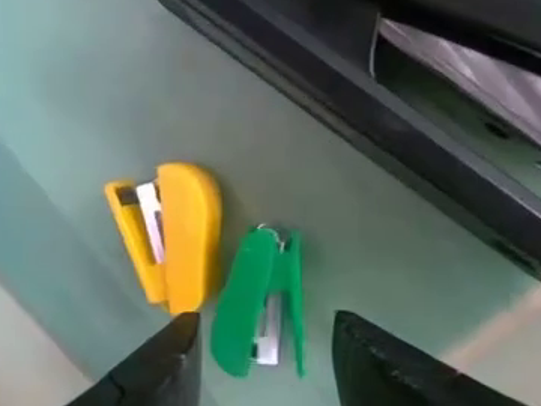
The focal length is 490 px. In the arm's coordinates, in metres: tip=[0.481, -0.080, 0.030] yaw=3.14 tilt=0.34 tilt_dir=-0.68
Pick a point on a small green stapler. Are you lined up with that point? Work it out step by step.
Small green stapler: pixel (259, 321)
Spot straight below the gripper: (283, 309)
Offset right in the image ≈ -0.006 m
Offset up in the image ≈ -0.003 m
Image right, in the arm's axes = (cos(yaw), sin(yaw)) = (cos(3.14), sin(3.14)) = (-1.000, 0.002)
Image up, in the arm's axes = (-sin(yaw), cos(yaw)) = (-0.002, -1.000)
Move = offset right × image right + offset up × image up = -0.006 × (-1.000, 0.002) + (-0.003) × (-0.002, -1.000) = (0.006, 0.003) m
Target = tip + move = (0.481, -0.080) + (0.006, 0.003) = (0.487, -0.077) m
Distance to move = √(0.006² + 0.003²) = 0.007 m
Lined up (within 0.02 m)? 0.007 < 0.02, so yes
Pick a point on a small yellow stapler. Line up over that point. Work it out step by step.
Small yellow stapler: pixel (170, 254)
Spot straight below the gripper: (283, 309)
Offset right in the image ≈ -0.028 m
Offset up in the image ≈ 0.014 m
Image right, in the arm's axes = (cos(yaw), sin(yaw)) = (cos(3.14), sin(3.14)) = (-1.000, 0.002)
Image up, in the arm's axes = (-sin(yaw), cos(yaw)) = (-0.002, -1.000)
Move = offset right × image right + offset up × image up = -0.028 × (-1.000, 0.002) + 0.014 × (-0.002, -1.000) = (0.028, -0.014) m
Target = tip + move = (0.481, -0.080) + (0.028, -0.014) = (0.509, -0.094) m
Distance to move = √(0.028² + (-0.014)²) = 0.031 m
Already lined up (within 0.02 m)? 0.031 ≥ 0.02, so no
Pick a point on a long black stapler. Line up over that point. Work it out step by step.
Long black stapler: pixel (459, 157)
Spot straight below the gripper: (283, 309)
Offset right in the image ≈ 0.037 m
Offset up in the image ≈ 0.038 m
Image right, in the arm's axes = (cos(yaw), sin(yaw)) = (cos(3.14), sin(3.14)) = (-1.000, 0.002)
Image up, in the arm's axes = (-sin(yaw), cos(yaw)) = (-0.002, -1.000)
Move = offset right × image right + offset up × image up = 0.037 × (-1.000, 0.002) + 0.038 × (-0.002, -1.000) = (-0.037, -0.038) m
Target = tip + move = (0.481, -0.080) + (-0.037, -0.038) = (0.444, -0.118) m
Distance to move = √((-0.037)² + (-0.038)²) = 0.053 m
Already lined up (within 0.02 m)? 0.053 ≥ 0.02, so no
